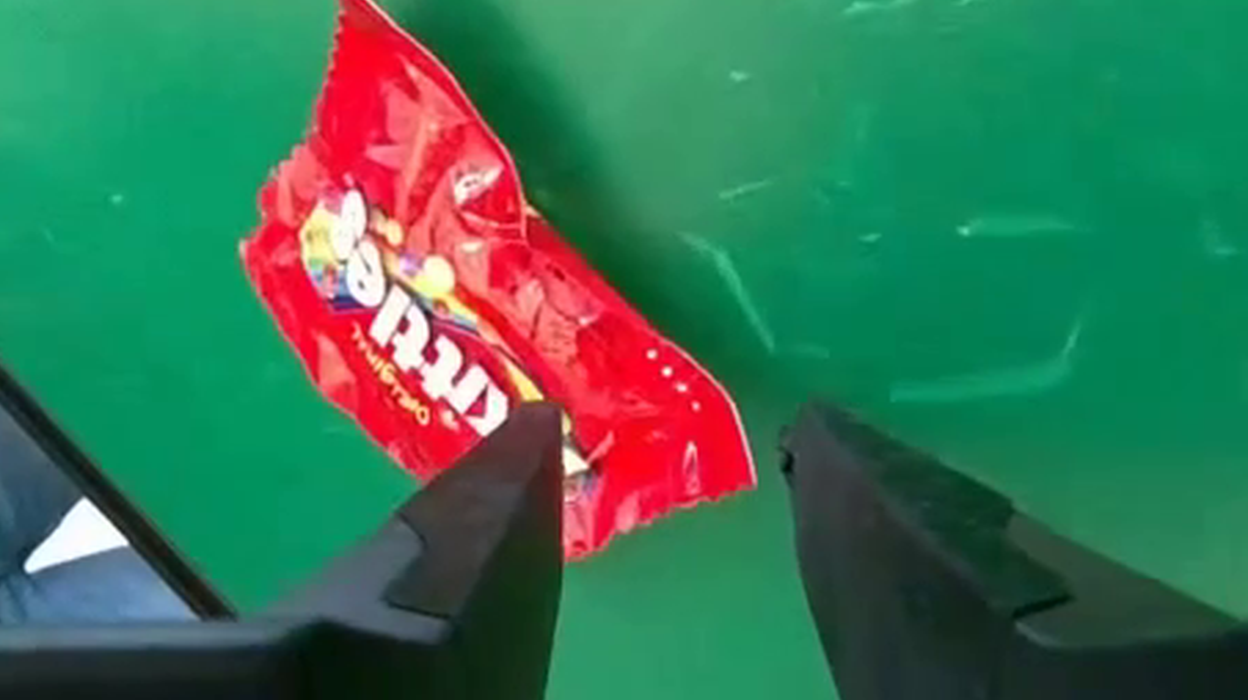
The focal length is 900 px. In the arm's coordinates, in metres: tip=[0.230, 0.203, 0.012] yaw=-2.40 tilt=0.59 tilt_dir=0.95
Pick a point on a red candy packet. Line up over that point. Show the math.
Red candy packet: pixel (450, 321)
Where the gripper would land: (691, 437)
Error right in the picture ≈ -0.036 m
Error up in the picture ≈ 0.006 m
Picture right, in the arm's axes = (cos(yaw), sin(yaw)) = (cos(-2.40), sin(-2.40)) = (-0.737, -0.675)
Picture up, in the arm's axes = (-sin(yaw), cos(yaw)) = (0.675, -0.737)
Move = error right × picture right + error up × picture up = -0.036 × (-0.737, -0.675) + 0.006 × (0.675, -0.737) = (0.031, 0.020) m
Goal = tip + move = (0.230, 0.203) + (0.031, 0.020) = (0.261, 0.223) m
Length of the move = √(0.031² + 0.020²) = 0.037 m
Lined up to begin with (within 0.02 m)? 0.037 ≥ 0.02, so no
